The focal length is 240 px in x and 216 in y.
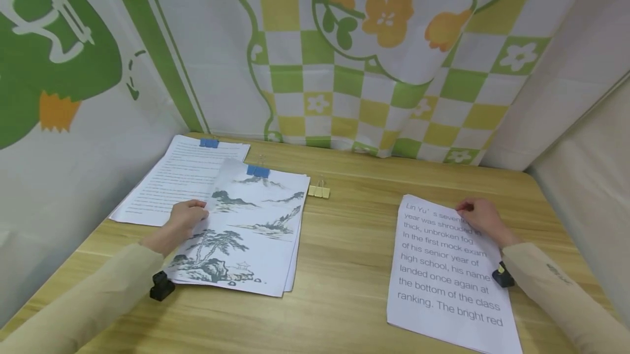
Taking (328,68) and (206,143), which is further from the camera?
(206,143)

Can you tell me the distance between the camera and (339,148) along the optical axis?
0.700 meters

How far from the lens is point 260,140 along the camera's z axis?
2.306 feet

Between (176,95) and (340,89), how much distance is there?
43.6 centimetres

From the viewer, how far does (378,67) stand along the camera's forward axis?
497 mm

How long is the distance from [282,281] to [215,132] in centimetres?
50.6

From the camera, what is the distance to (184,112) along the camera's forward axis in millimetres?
681

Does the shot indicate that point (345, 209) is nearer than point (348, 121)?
Yes

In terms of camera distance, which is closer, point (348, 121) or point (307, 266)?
point (307, 266)

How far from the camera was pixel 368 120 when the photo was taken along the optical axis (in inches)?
23.95

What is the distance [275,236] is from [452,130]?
504mm

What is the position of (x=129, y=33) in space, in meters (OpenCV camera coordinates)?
(-0.424, -0.348, 0.530)

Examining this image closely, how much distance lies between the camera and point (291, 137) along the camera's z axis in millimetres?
699

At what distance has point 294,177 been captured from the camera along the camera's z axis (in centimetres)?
59.2

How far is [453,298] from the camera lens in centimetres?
43.1

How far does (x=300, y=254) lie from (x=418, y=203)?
0.988 feet

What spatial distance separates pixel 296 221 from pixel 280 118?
1.052ft

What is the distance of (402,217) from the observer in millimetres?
540

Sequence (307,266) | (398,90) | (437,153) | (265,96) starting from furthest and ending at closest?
(437,153) > (265,96) > (398,90) > (307,266)

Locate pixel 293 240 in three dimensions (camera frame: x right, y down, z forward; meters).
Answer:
(-0.059, 0.144, 0.487)

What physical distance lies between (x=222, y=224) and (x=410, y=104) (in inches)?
19.58

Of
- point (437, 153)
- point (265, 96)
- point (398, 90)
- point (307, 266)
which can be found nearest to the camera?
point (307, 266)

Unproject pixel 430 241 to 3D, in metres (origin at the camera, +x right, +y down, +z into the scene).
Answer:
(0.226, 0.153, 0.509)
